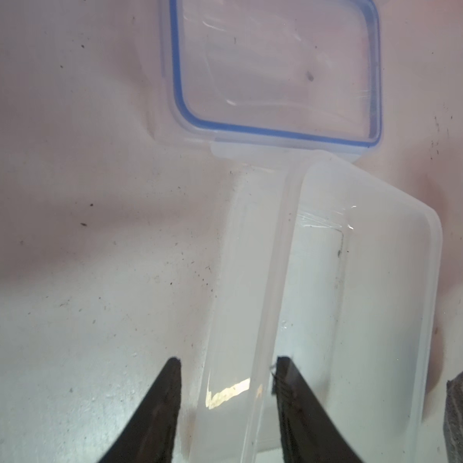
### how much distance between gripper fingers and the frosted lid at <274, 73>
18.1 centimetres

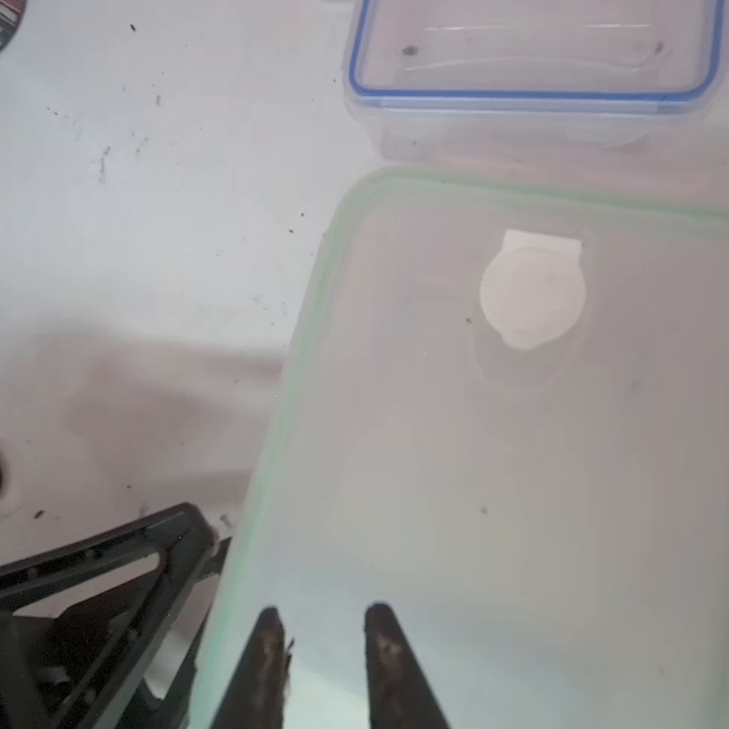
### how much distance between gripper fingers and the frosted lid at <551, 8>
28.3 centimetres

